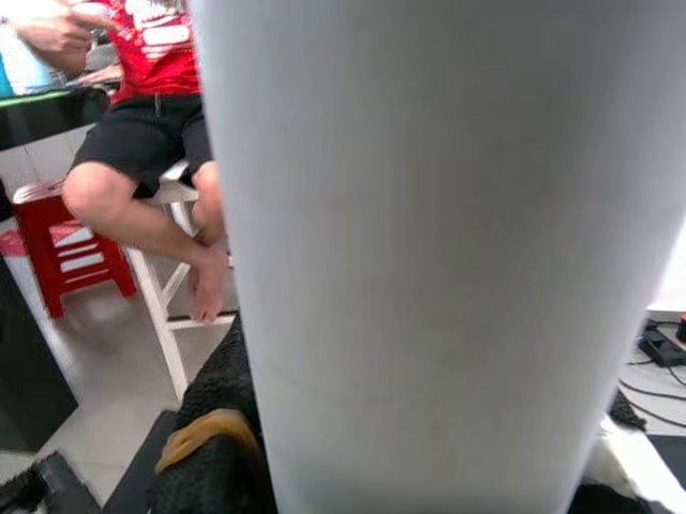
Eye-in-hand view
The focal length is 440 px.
Operator: what's the real distance the point at (478,350) to the point at (442,134)
In cm, please.
Robot: approx. 2.6 cm
Operator: distance the point at (429,469) and the point at (672,216)
In cm, please.
Robot: approx. 4.5 cm
Operator: How far away from the viewer does the point at (478,350) sit (cm)?
Robot: approx. 5.2 cm
Operator: Determine whether the point at (672,216) is positioned at a distance of less than 9 cm from the camera. Return a boolean.
Robot: true
Operator: What distance separates the point at (197,468) from the camera (cm)?
Robot: approx. 6.1 cm
